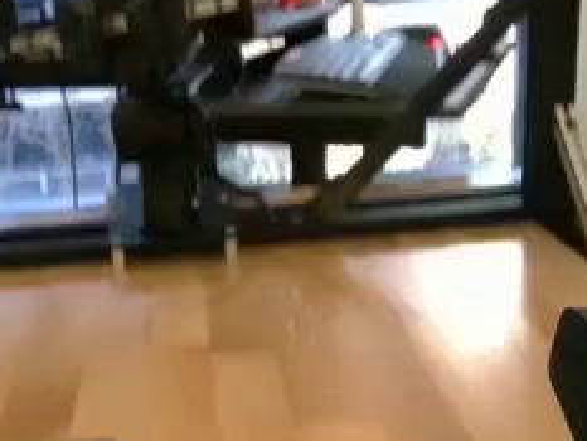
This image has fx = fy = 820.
[request] Estimate depth: the surface at [318, 379]. A rough figure will do.
[reply] Somewhere near 56 centimeters.
[request] Quick check: how far is the surface at [102, 245] from the surface at [318, 379]? A rough figure will do.
[reply] Estimated: 31 centimeters.
[request] Camera distance of the surface at [102, 245]? A rough figure will do.
[reply] The surface at [102, 245] sits about 78 centimeters away.
[request] Can you tell how far the surface at [142, 270] is from the camera? A rough figure will do.
[reply] It's 75 centimeters away.
[request] Tell me the distance between the camera and the surface at [472, 333]. A rough figure will do.
[reply] Looks like 62 centimeters.
[request] In terms of distance to the camera, which is greater: the surface at [227, 223] or the surface at [439, 351]?
[reply] The surface at [227, 223] is deeper.
[request] Estimate the real-world distance between the surface at [507, 104] and the surface at [439, 351]. A rough figure will do.
[reply] Around 36 centimeters, point to point.
